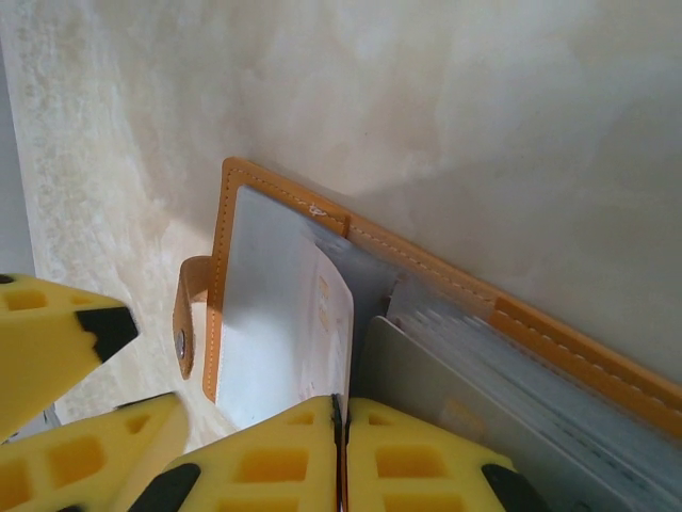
In terms of distance to the camera, between the spot at (49, 77) and the spot at (315, 140) the larger belongs to the spot at (49, 77).
From the lens, the spot at (442, 352) is about 0.094 meters away.
Between the spot at (2, 378) and the spot at (530, 245), the distance is 0.138 meters.
In camera coordinates, the spot at (530, 245) has a depth of 0.080 meters.
The estimated depth of the spot at (20, 313) from the camera is 0.117 meters.
Looking through the camera, the spot at (2, 378) is about 0.113 meters away.
